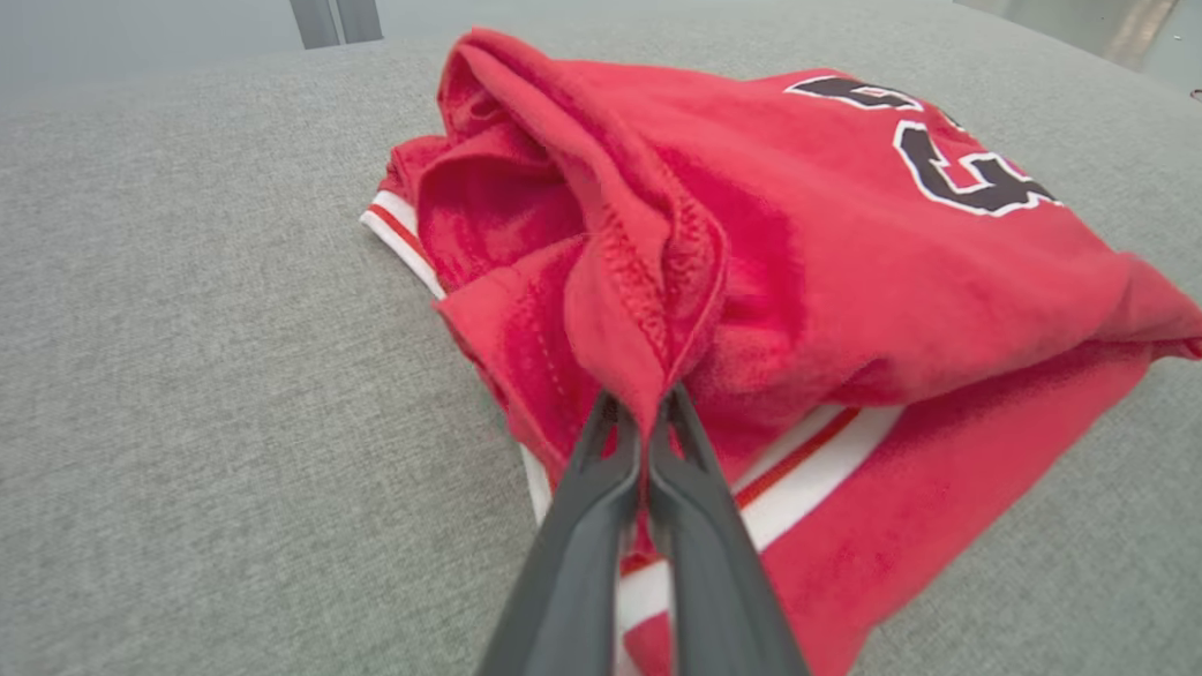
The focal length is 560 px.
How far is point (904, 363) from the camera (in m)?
0.113
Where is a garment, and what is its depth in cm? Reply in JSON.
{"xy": [760, 240], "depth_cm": 12.1}
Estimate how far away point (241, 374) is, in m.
0.139
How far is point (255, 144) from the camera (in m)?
0.211
